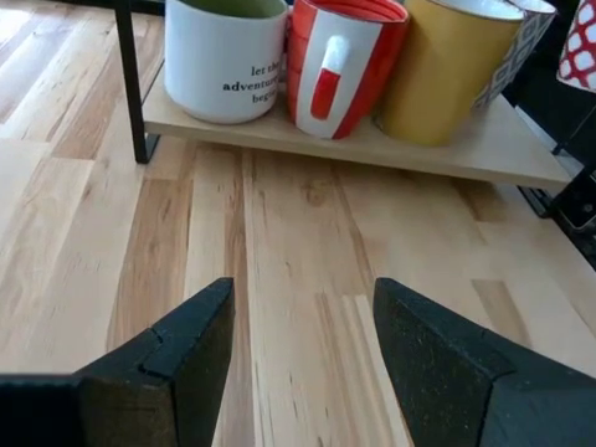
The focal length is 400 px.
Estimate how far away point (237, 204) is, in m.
0.35
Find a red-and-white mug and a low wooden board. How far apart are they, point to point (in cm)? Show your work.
Red-and-white mug: at (347, 31), depth ≈ 27.8 cm
Low wooden board: at (498, 154), depth ≈ 39.0 cm
Gap in the image plane ≈ 18.1 cm
Depth gap = 39.0 − 27.8 = 11.2 cm
Distance = √(gap in the image plane² + depth gap²) = √(18.1² + 11.2²) = 21.3 cm
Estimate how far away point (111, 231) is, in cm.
30.2
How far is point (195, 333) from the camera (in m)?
0.07
